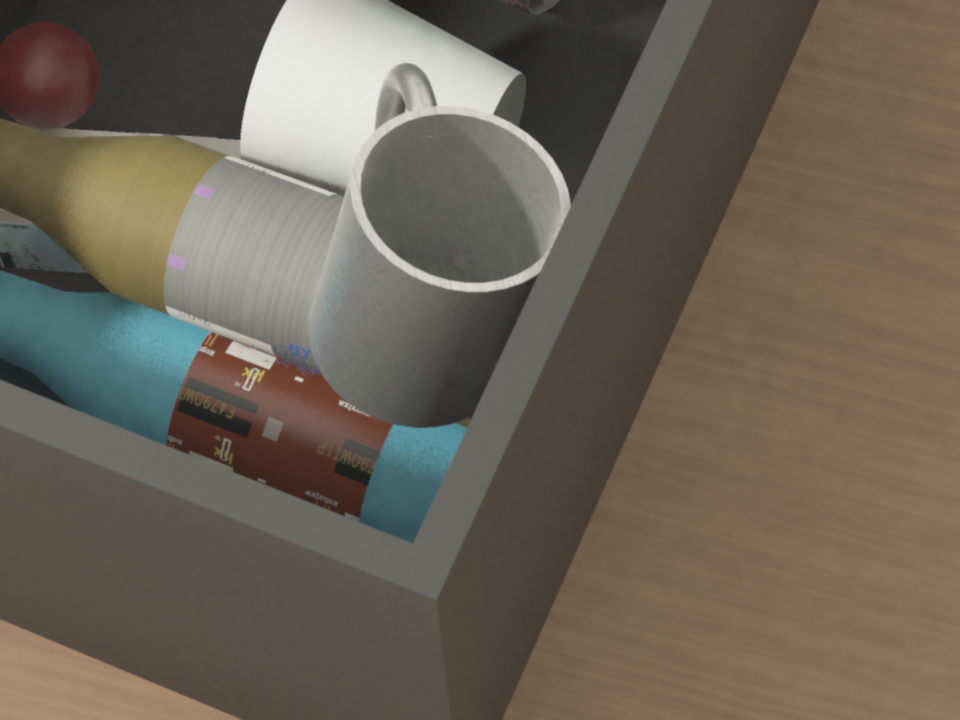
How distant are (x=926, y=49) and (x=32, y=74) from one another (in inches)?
13.74

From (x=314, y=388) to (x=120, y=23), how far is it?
214mm

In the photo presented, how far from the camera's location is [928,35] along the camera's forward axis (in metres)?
1.069

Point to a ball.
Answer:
[47, 75]

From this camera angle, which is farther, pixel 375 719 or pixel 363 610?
pixel 375 719

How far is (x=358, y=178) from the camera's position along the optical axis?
813 mm

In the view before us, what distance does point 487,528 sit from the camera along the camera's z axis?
0.781 metres

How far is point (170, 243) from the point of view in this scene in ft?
3.021

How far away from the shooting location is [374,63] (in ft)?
3.083

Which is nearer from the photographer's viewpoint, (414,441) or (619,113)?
(619,113)

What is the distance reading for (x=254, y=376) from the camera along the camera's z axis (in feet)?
3.103

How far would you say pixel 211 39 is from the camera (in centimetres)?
107.3

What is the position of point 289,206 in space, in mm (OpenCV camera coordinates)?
(-65, -52, 921)

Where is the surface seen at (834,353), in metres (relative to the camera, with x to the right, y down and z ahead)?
(0.133, -0.002, 1.013)

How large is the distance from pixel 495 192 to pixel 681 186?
7.5cm

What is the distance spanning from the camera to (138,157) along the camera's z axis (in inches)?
36.68

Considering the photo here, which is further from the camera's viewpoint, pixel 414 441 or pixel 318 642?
pixel 414 441

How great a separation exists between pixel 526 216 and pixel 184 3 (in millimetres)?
280
